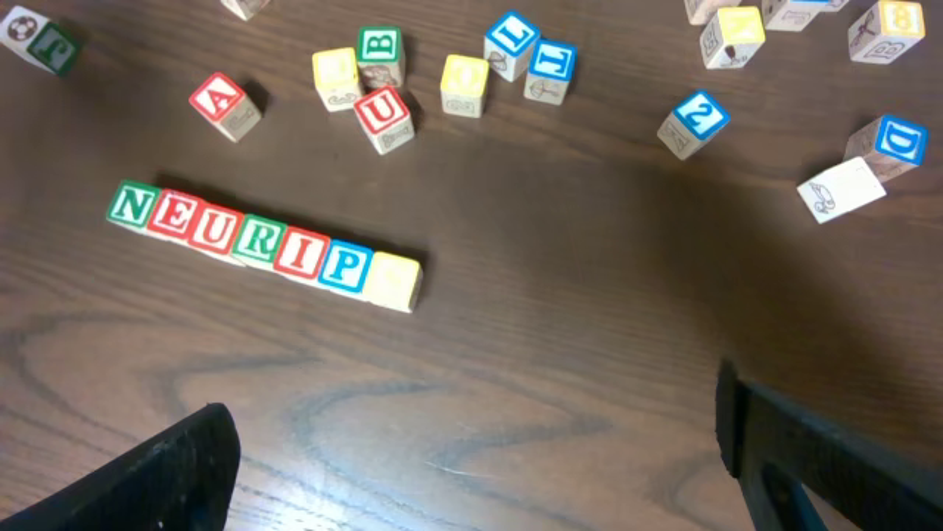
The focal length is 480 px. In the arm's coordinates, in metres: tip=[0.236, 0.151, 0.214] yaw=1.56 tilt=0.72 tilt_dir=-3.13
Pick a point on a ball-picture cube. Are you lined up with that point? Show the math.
Ball-picture cube: pixel (699, 117)
Going straight down, the gripper lands at: (471, 418)
Offset right in the picture ~ 0.154 m
Offset up in the picture ~ 0.198 m
Picture right, in the arm's axes = (cos(yaw), sin(yaw)) = (cos(1.56), sin(1.56)) = (0.011, 1.000)
Picture up, in the arm's axes = (-sin(yaw), cos(yaw)) = (-1.000, 0.011)
Move = offset right * picture right + offset up * picture up = 0.154 * (0.011, 1.000) + 0.198 * (-1.000, 0.011) = (-0.196, 0.156) m
Target = tip + move = (0.236, 0.151) + (-0.196, 0.156) = (0.040, 0.307) m
Length of the move = sqrt((-0.196)**2 + 0.156**2) = 0.251 m
Lined up (within 0.02 m)? 0.251 >= 0.02, so no
